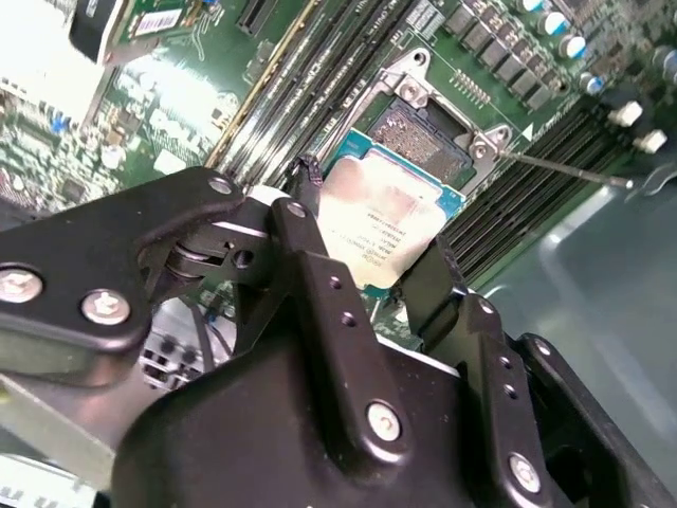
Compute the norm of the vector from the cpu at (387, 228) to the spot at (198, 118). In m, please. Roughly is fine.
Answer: 0.12 metres
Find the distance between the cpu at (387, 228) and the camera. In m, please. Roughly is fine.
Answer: 0.15 metres
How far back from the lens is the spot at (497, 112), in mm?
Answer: 200 millimetres
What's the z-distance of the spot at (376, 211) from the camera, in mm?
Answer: 143 millimetres
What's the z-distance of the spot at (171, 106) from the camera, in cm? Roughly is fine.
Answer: 20 centimetres
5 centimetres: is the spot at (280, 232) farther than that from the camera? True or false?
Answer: true
